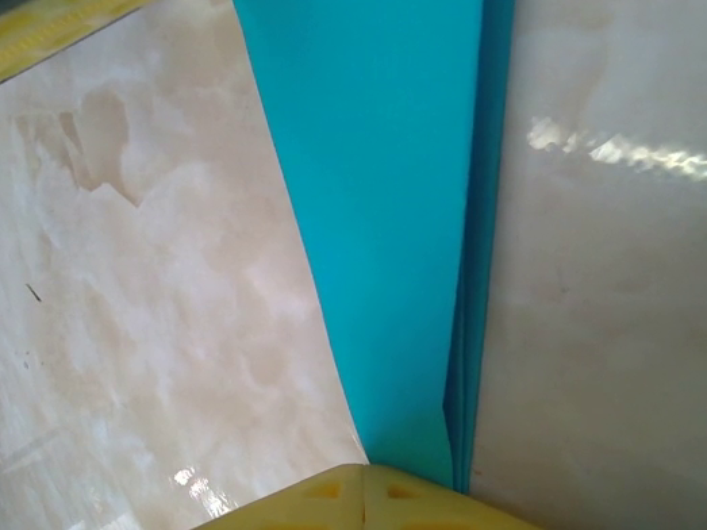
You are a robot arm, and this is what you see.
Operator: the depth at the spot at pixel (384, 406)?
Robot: It's about 3.3 in away.
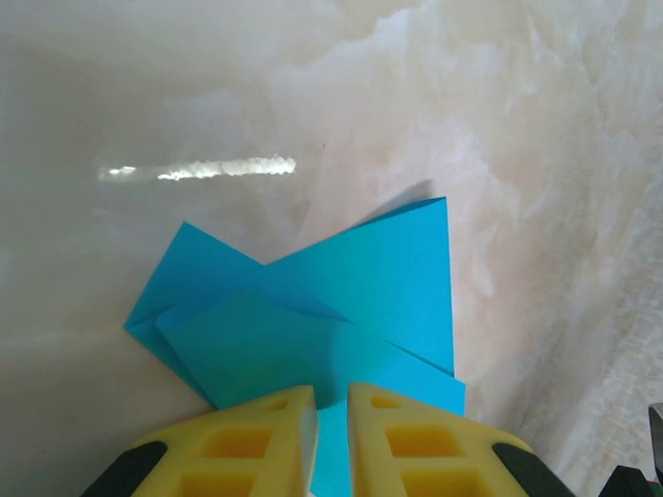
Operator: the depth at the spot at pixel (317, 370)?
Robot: It's about 3.5 in away.
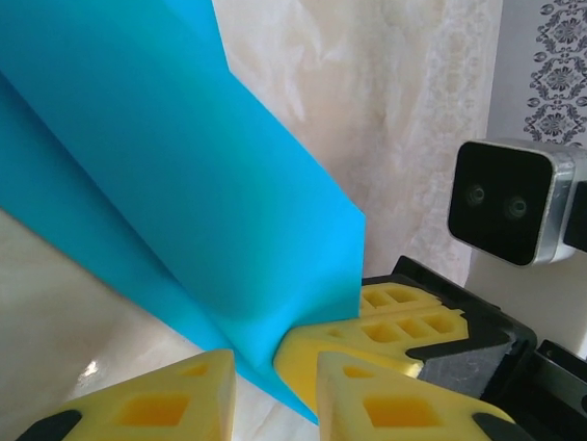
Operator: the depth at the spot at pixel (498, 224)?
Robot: It's about 5.8 in away.
